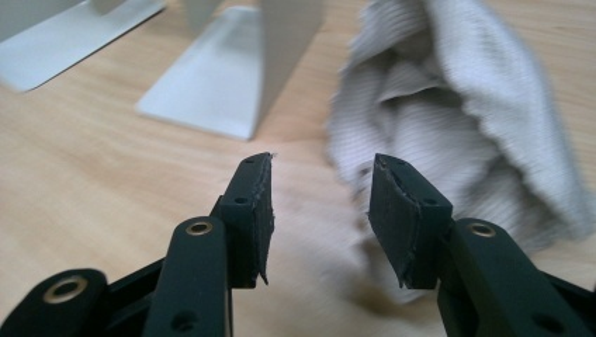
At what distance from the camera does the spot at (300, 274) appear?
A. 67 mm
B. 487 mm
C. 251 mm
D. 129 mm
D. 129 mm
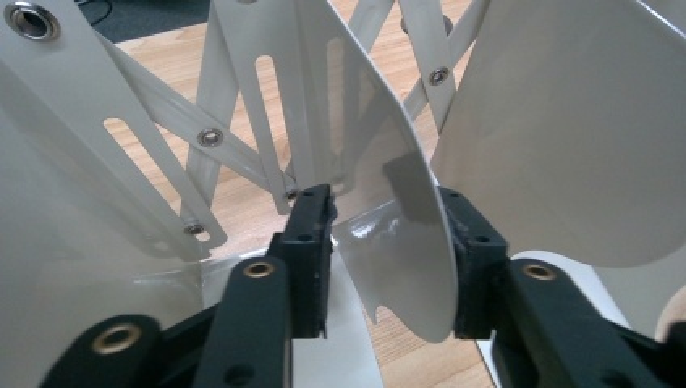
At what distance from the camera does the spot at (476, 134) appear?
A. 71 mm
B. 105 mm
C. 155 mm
C. 155 mm
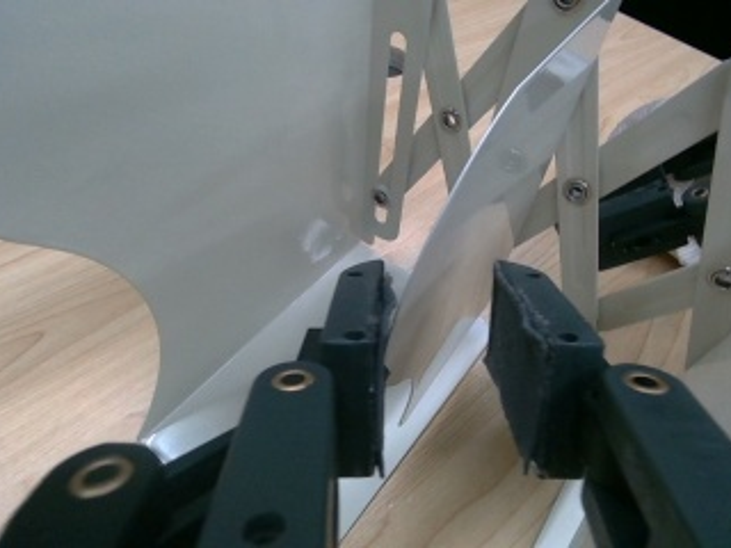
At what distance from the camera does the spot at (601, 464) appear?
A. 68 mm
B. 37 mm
A. 68 mm
